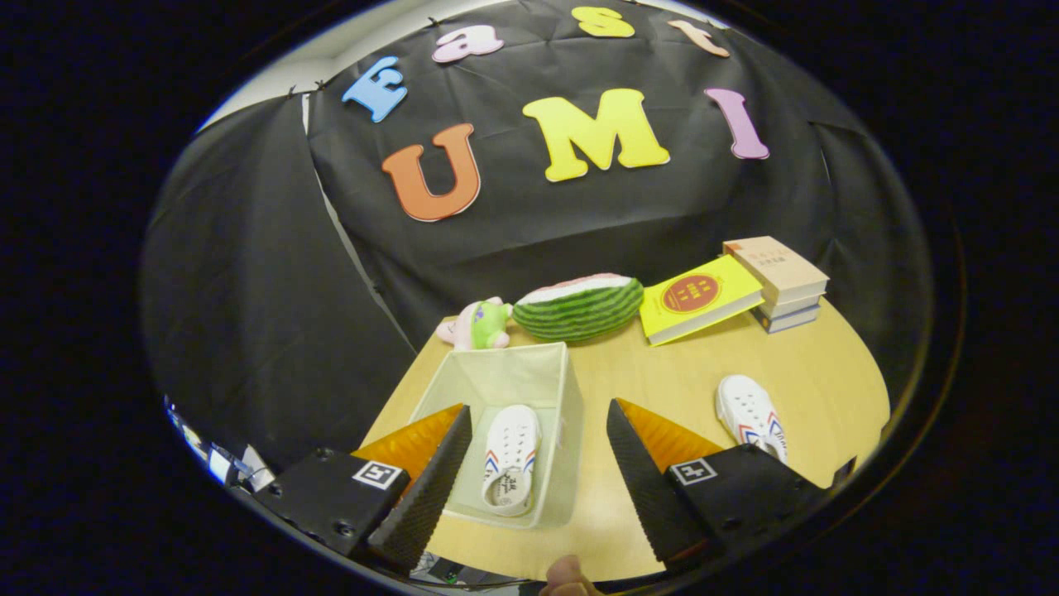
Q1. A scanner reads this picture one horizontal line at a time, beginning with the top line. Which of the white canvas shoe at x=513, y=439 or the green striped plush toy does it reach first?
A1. The green striped plush toy.

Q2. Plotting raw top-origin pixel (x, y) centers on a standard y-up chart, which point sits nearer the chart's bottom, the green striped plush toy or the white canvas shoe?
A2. The green striped plush toy.

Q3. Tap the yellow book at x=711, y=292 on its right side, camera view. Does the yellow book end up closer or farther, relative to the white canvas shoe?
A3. Closer.

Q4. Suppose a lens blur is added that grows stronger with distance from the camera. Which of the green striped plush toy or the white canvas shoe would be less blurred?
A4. The white canvas shoe.

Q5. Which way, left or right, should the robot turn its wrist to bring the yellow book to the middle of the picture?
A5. Right.

